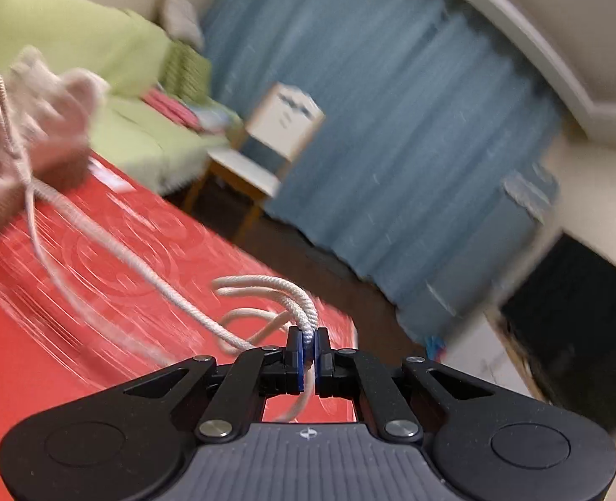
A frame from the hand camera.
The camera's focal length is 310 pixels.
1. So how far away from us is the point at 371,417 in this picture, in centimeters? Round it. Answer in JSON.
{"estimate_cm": 6}
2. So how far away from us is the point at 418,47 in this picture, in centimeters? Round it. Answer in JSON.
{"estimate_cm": 195}
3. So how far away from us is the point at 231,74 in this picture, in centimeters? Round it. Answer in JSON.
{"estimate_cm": 212}
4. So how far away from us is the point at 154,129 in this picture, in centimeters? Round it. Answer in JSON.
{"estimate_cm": 137}
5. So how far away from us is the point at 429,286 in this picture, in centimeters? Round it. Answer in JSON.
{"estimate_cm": 241}
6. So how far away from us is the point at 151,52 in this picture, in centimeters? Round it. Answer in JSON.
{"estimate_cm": 139}
